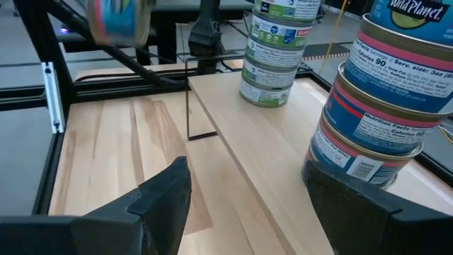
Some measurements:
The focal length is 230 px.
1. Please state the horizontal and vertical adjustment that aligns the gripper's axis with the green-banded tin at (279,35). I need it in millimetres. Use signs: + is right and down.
[52, -65]
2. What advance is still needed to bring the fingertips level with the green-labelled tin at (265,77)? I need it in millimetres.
241
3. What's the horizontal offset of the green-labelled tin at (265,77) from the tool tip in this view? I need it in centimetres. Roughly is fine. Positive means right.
4
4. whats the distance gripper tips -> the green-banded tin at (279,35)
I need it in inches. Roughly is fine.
9
